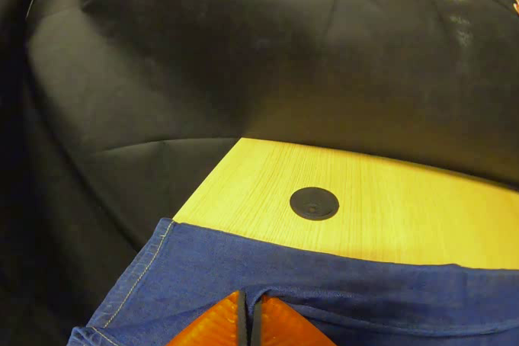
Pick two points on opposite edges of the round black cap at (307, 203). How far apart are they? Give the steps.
True size ≈ 5.3 cm
Edges: (289, 203), (338, 203)
Apparent size = 338 - 289 = 49 px
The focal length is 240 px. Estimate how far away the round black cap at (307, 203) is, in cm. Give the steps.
Depth = focal length · true size / apparent size = 240 · 5.3 / 49 = 26.0 cm
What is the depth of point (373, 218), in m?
0.23
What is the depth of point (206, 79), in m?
0.32
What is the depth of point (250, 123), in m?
0.36
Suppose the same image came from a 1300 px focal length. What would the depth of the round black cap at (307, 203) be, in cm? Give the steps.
Depth = focal length · true size / apparent size = 1300 · 5.3 / 49 = 140.6 cm
